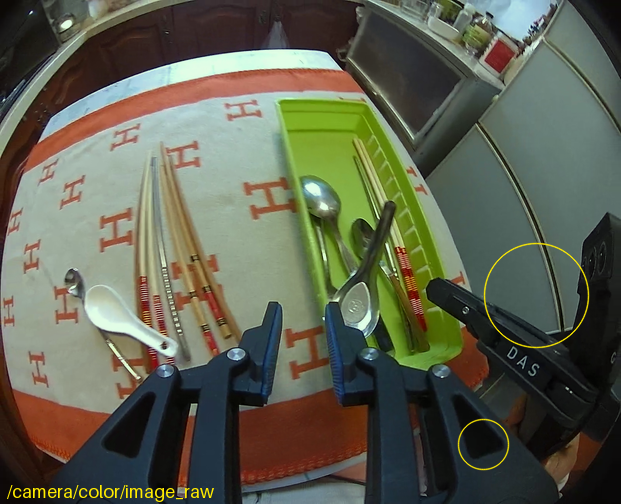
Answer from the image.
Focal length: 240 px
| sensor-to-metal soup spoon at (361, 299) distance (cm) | 19.8 |
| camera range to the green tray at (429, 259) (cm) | 20.4 |
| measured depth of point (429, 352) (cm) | 18.8 |
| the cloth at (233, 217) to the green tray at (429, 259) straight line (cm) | 19.2 |
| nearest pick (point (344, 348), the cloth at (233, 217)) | point (344, 348) |
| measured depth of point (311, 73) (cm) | 34.3 |
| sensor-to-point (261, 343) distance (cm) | 8.8 |
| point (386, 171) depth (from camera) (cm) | 24.9 |
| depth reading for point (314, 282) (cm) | 21.0 |
